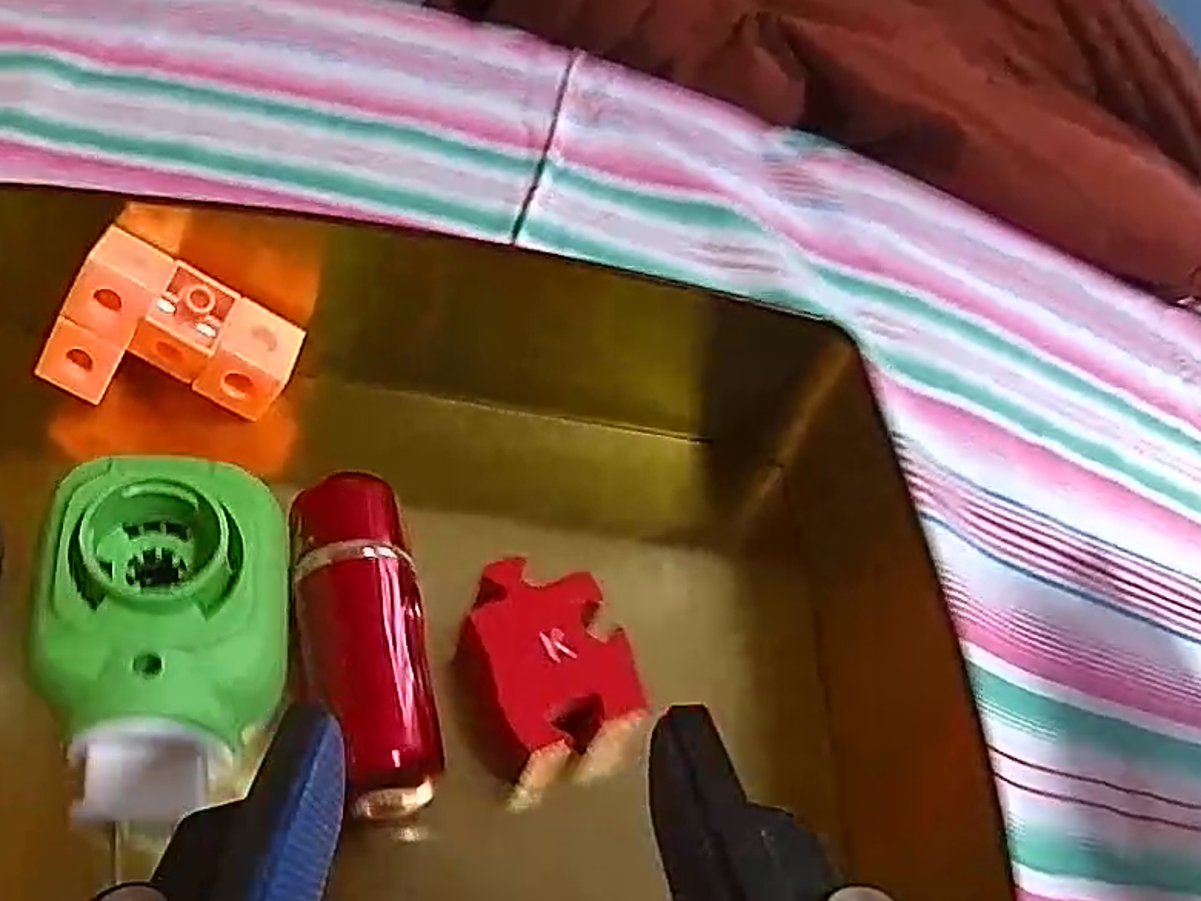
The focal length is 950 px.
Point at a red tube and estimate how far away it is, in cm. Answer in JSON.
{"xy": [369, 634], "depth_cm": 18.7}
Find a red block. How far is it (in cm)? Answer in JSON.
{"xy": [548, 658], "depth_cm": 19.8}
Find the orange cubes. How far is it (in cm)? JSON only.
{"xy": [174, 334], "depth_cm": 22.2}
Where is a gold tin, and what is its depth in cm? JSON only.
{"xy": [760, 388], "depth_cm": 25.1}
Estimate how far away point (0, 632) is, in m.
0.192
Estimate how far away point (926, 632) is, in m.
0.180
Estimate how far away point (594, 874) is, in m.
0.185
